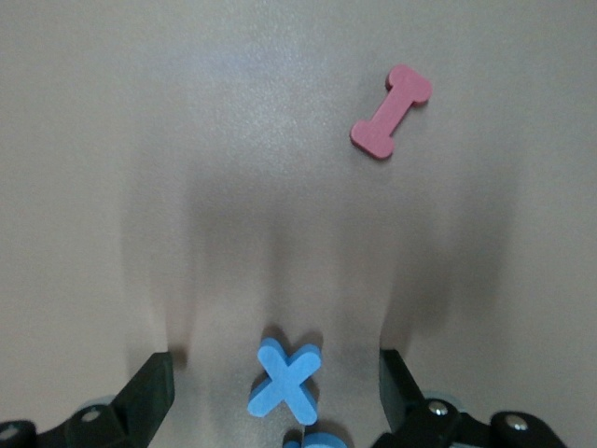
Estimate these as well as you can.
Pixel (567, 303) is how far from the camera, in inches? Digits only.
5.6
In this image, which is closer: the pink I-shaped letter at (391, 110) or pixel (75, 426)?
pixel (75, 426)
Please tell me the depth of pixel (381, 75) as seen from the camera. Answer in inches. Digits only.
5.3
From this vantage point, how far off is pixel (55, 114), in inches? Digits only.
5.6
